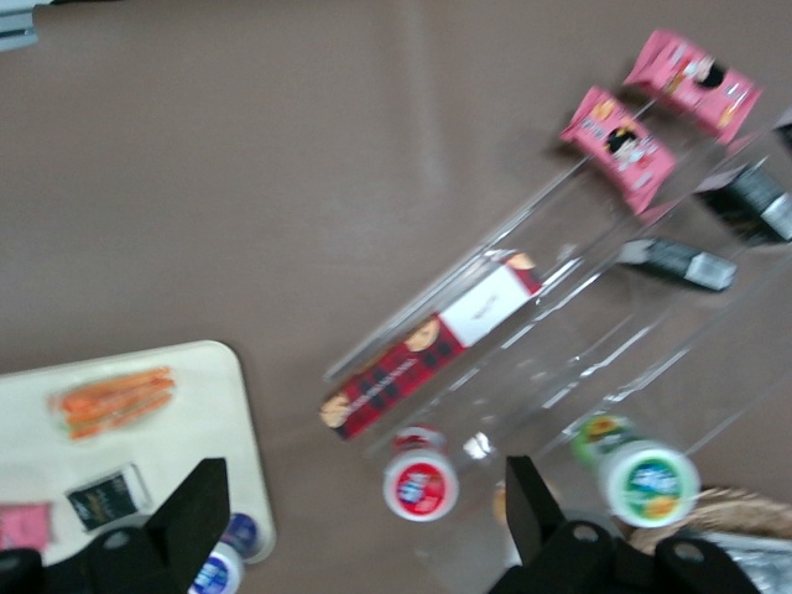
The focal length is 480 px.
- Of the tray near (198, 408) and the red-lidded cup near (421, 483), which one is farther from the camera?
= tray
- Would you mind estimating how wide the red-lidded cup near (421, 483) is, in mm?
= 57
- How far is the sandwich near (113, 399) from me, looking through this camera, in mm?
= 493
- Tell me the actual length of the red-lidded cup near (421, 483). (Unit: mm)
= 84
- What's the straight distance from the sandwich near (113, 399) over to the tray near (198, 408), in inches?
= 3.6
